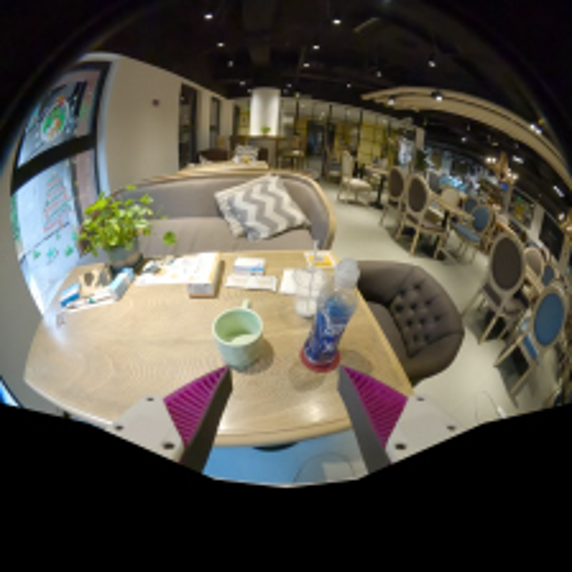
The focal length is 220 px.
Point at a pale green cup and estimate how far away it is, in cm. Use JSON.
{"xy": [236, 333], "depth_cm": 49.4}
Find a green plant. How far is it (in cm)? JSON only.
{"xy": [111, 223], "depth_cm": 51.7}
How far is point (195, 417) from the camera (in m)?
0.083
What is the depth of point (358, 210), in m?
3.636
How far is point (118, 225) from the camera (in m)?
0.526
